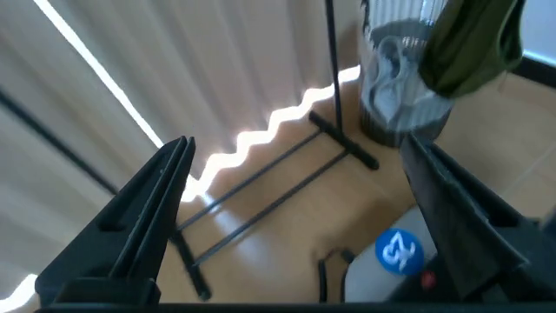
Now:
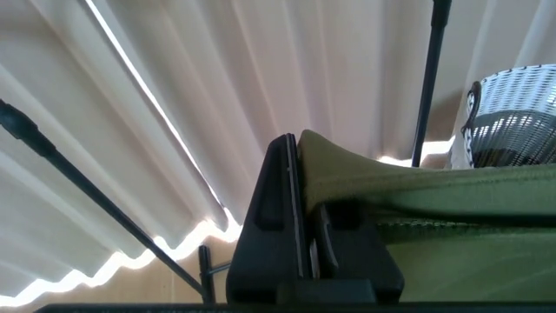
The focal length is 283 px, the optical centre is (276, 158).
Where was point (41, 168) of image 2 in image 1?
out of view
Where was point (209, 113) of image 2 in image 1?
[140, 59]
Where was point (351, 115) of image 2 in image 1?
[273, 48]
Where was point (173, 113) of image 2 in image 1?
[102, 62]
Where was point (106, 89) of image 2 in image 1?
[19, 40]
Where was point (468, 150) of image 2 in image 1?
[371, 43]
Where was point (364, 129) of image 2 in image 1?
[287, 62]
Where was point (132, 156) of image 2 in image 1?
[66, 120]
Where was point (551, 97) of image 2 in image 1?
[419, 5]
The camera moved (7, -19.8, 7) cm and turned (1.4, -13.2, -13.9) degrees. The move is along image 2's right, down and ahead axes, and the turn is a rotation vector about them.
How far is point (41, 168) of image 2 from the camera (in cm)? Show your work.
Same point in image 1: out of view, so can't triangulate
Depth ≈ 77.2 cm
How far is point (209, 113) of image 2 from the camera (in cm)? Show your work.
Same point in image 1: (140, 59)
Lens distortion: small
Corrected for the turn = (140, 59) rotated by (-1.4, 13.2, 13.9) degrees = (238, 53)
Disparity in y = 53 − 113 = -60 px
Pixels from centre = 53 − 158 = -105 px
Depth = (focal length × move down − pixels from centre × move ahead) / disparity = (283 × (-19.8) − (-105) × 7) / (-60) = (-5603.4 − (-735)) / (-60) = -4868.4 / (-60) = 81.1 cm
